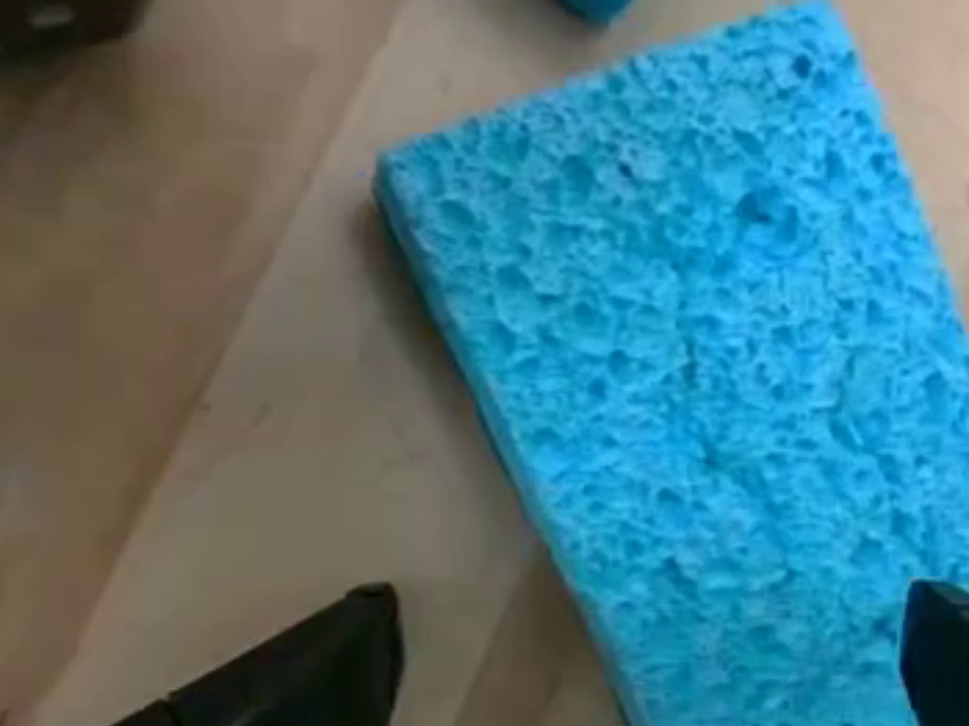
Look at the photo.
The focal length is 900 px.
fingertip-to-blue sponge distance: 23 mm
